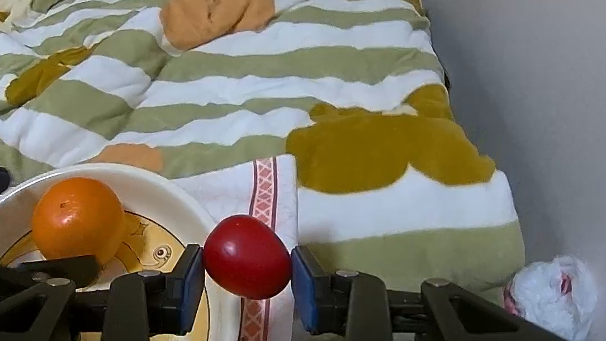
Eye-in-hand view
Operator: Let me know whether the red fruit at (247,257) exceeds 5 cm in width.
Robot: No
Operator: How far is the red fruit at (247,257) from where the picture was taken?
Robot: 13.2 cm
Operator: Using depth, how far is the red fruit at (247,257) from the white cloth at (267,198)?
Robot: 15.2 cm
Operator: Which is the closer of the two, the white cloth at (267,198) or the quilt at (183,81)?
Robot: The white cloth
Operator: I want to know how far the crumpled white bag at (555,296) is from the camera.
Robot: 42.9 cm
